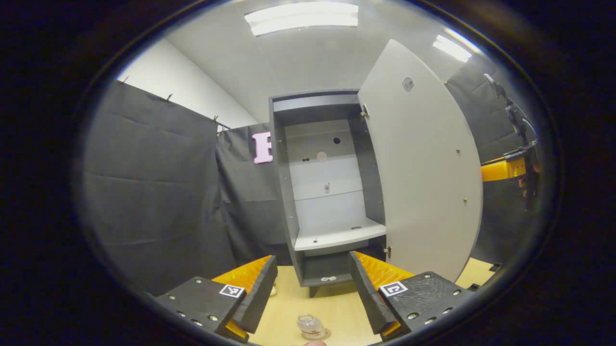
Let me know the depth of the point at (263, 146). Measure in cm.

127.0

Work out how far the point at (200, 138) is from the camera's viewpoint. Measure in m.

1.051

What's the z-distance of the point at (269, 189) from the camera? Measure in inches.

44.5

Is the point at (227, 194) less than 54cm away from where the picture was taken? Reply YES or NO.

NO

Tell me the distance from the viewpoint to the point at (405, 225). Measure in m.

0.363

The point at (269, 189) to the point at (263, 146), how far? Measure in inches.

17.4

